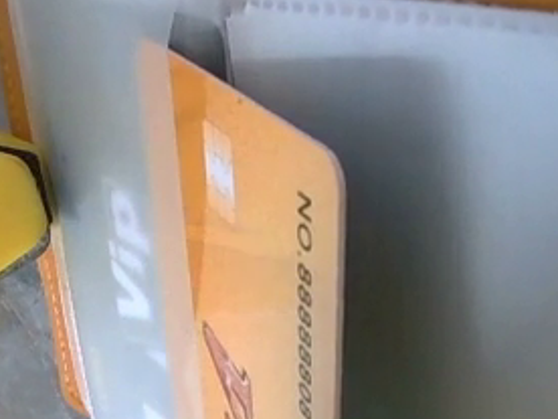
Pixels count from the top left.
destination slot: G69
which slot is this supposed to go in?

slot G69

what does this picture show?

a close-up of an orange card with rounded corners tucked partly into a clear plastic sleeve, with pale sheets beside it.

Estimate the distance from the camera to the point at x=534, y=361. Measure in centimeters.

roughly 7.7cm

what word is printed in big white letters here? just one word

vip

Which sits closer to the camera, the orange plastic card seen at x=259, y=347 or the point at x=474, y=96, in this frame?

the point at x=474, y=96

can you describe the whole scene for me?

an orange card sits sideways, partly covered by a cloudy clear sleeve, with a pale sheet that has a notched edge on the right. there's orange stitched material along the left side, and a yellow and black object pokes in at the left edge. a bit of grey surface shows in the bottom left corner.

How far apart, point to point, are the point at x=474, y=96 and the orange plastic card seen at x=259, y=347 (centimeters)?

roughly 4.0cm

